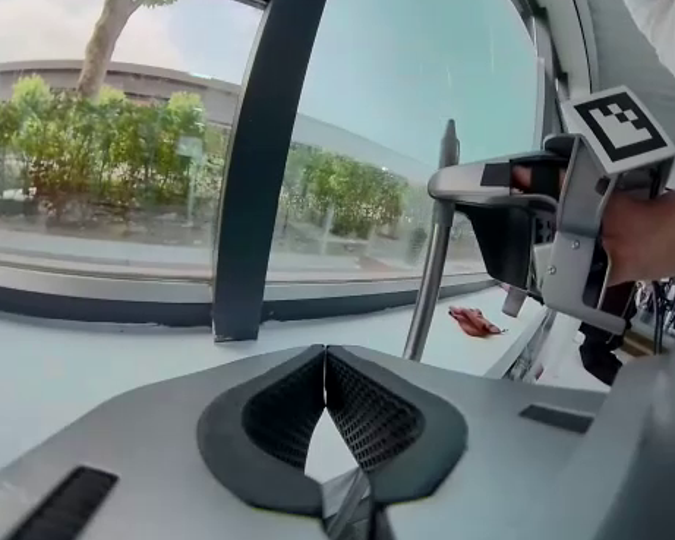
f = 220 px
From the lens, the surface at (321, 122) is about 37.2 cm away.
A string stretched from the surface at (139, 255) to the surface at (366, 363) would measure 42.1 cm.
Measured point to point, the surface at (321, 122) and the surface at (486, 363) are 63.2 cm apart.
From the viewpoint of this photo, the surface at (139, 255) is 30.4 cm away.
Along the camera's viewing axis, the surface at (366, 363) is 9.0 cm out.
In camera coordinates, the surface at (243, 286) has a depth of 31.8 cm.
